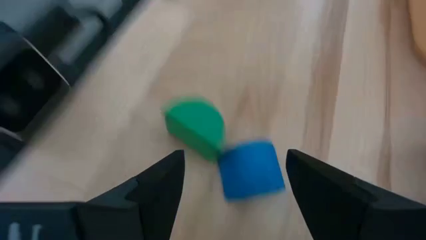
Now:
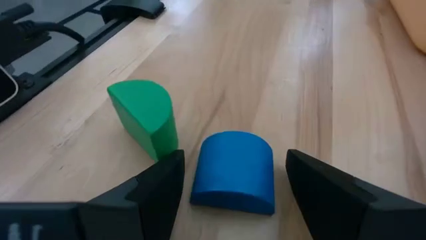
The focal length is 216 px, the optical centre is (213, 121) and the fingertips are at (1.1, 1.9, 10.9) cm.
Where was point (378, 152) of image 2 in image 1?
[363, 152]
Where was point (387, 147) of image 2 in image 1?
[370, 147]
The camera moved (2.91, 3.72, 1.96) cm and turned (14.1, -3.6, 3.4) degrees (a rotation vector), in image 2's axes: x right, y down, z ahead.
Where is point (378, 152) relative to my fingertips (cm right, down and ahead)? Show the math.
In image 1: (363, 152)
Lens distortion: small
With the camera's turn undone = (363, 152) rotated by (-14.1, 3.6, -3.4) degrees = (399, 202)
Disparity in y = 202 - 152 = 50 px
Pixels from centre = 202 - 121 = 81 px
Depth = (focal length * move down - pixels from centre * move ahead) / disparity = (216 * 3.72 - 81 * 1.96) / 50 = (803.52 - 158.76) / 50 = 644.76 / 50 = 12.9 cm
Right of the camera = (x - centre x) * depth / focal length = (378 - 213) * 12.9 / 216 = 9.9 cm
Down from the camera = (y - centre y) * depth / focal length = (152 - 121) * 12.9 / 216 = 1.9 cm
From the fingertips = (right, down, depth) - fingertips = (9.9, 1.9, 12.9) - (1.1, 1.9, 10.9) = (8.8, 0.0, 2.0) cm
Would the fingertips close on that exact spot? no
